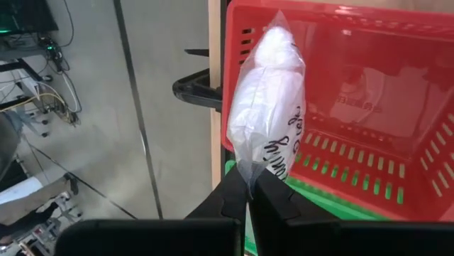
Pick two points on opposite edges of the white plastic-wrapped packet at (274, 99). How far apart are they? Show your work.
Physical size ≈ 3.7 cm
Edge pixels: (234, 92), (305, 106)
Size in the image = √((305 − 234)² + (106 − 92)²) = 72 px
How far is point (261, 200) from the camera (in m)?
0.08
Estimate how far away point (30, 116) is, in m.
3.30
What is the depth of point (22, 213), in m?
3.33
